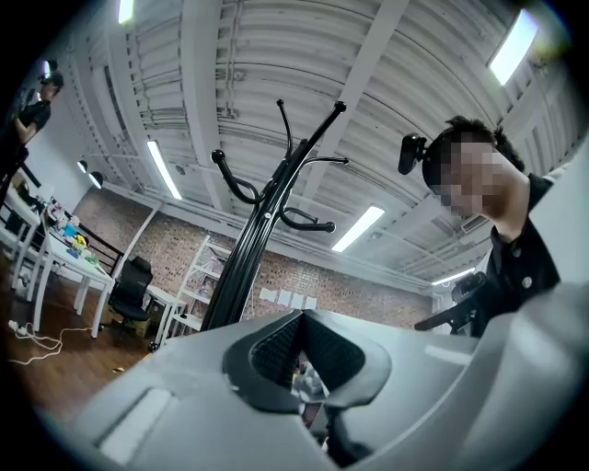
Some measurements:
Point x=294, y=126 lies at roughly 1.37 meters from the camera.
In terms of distance to the camera, between point x=375, y=287 and point x=375, y=189 the larger belongs to point x=375, y=287.
The distance between the lens and point x=303, y=134 is 1.44 meters.
